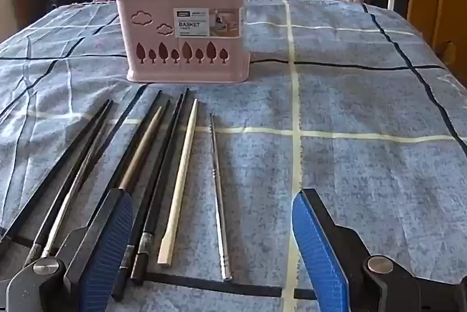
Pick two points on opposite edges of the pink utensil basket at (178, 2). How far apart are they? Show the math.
True size ≈ 13.9 cm
Opposite edges: (120, 20), (243, 15)
Apparent size = sqrt((243 - 120)^2 + (20 - 15)^2) = 123 px
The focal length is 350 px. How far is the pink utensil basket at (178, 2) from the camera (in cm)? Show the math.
Depth = focal length * true size / apparent size = 350 * 13.9 / 123 = 39.6 cm
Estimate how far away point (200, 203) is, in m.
0.25
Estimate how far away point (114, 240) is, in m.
0.09
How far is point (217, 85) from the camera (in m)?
0.39
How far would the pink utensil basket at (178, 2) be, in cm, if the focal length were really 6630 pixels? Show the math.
Depth = focal length * true size / apparent size = 6630 * 13.9 / 123 = 749.2 cm
